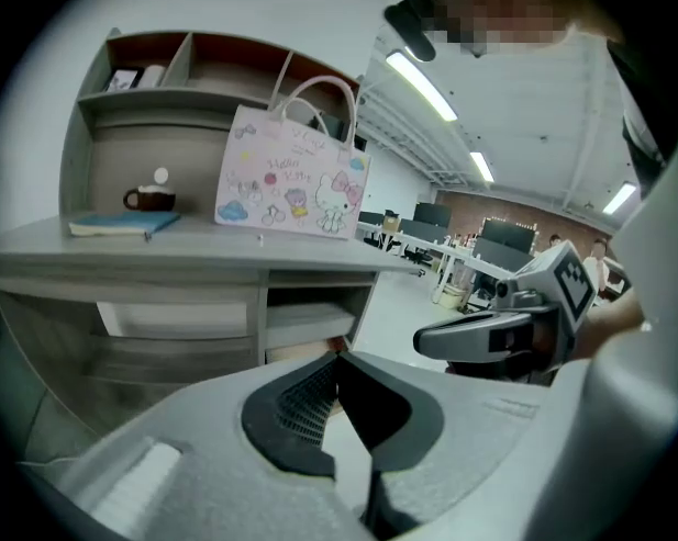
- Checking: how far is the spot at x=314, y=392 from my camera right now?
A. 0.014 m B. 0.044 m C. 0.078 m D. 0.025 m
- C
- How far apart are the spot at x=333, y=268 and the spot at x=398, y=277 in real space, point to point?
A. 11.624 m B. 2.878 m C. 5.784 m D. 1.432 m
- B
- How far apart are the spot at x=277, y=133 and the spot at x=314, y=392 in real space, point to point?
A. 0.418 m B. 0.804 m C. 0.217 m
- A
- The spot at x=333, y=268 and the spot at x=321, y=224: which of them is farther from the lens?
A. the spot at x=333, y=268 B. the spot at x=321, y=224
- B
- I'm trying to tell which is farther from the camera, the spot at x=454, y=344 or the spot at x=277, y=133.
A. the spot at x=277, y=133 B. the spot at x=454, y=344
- A
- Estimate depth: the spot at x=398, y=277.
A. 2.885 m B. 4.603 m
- A
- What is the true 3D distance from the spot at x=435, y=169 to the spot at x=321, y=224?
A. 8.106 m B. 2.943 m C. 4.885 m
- C
